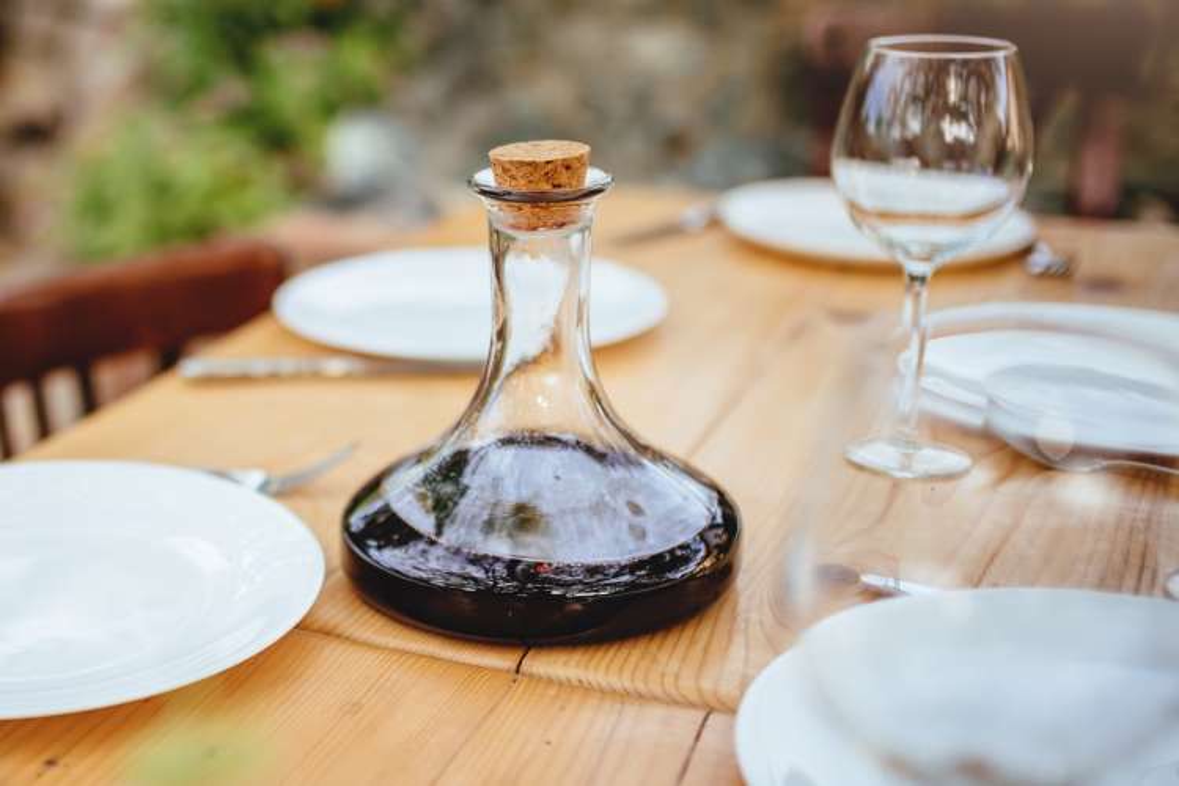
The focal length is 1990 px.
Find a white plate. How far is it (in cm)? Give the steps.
Location: (440, 304)
Endpoints: (274, 304), (664, 304)
Span in the image = 664 - 274 = 390 px
Real span: about 27.2 cm
Distance from the camera = focal length * real span / span in the image = 1990 * 27.2 / 390 = 138.8 cm
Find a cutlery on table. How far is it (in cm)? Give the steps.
Location: (299, 368)
Endpoints: (176, 368), (466, 365)
Span in the image = sqrt((466 - 176)^2 + (368 - 365)^2) = 290 px
Real span: about 18.3 cm
Distance from the camera = focal length * real span / span in the image = 1990 * 18.3 / 290 = 125.6 cm
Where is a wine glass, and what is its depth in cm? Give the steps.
Location: (929, 189)
Endpoints: (901, 475), (945, 38)
Span in the image = sqrt((945 - 901)^2 + (475 - 38)^2) = 439 px
Real span: about 24.2 cm
Distance from the camera = focal length * real span / span in the image = 1990 * 24.2 / 439 = 109.7 cm
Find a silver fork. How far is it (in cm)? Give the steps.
Location: (283, 480)
Endpoints: (203, 470), (354, 451)
Span in the image = sqrt((354 - 203)^2 + (470 - 451)^2) = 152 px
Real span: about 8.2 cm
Distance from the camera = focal length * real span / span in the image = 1990 * 8.2 / 152 = 107.4 cm
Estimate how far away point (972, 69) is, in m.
1.06
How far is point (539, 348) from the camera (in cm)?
94.0
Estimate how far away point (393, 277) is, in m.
1.45
